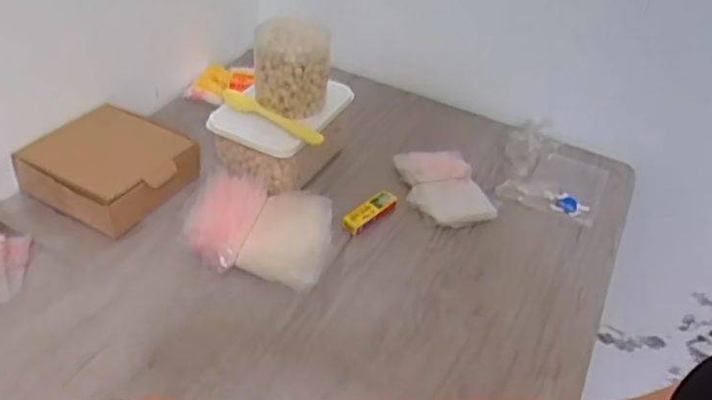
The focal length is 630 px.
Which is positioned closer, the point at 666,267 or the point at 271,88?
the point at 271,88

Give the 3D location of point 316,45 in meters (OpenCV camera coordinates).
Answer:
(-0.053, -0.205, 0.837)

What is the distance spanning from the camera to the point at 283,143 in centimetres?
81.3

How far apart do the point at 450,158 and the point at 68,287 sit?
1.842 feet

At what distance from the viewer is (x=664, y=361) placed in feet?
4.246

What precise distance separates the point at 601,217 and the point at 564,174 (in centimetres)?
10.3

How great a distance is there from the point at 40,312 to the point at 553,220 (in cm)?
68.0

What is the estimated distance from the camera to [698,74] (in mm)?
968

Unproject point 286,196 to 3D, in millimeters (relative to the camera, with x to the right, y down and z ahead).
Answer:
(-89, -4, 806)

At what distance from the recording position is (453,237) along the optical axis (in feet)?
2.843

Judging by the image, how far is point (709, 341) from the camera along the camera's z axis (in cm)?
123.5

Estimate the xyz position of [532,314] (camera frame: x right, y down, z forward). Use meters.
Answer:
(0.218, 0.141, 0.780)

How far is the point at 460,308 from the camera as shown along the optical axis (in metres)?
0.782

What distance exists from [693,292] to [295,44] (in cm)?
89.5

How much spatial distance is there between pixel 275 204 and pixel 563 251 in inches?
15.86

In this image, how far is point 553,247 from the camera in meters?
0.883

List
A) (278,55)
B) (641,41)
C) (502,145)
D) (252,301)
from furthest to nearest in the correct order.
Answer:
(502,145)
(641,41)
(278,55)
(252,301)

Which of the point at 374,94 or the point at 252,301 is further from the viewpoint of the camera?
the point at 374,94

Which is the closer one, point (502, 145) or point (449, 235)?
point (449, 235)

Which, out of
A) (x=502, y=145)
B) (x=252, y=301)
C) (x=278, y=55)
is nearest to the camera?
(x=252, y=301)

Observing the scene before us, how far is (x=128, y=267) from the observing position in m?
0.744

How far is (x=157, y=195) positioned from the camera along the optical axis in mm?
785

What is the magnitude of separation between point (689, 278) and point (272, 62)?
887 mm
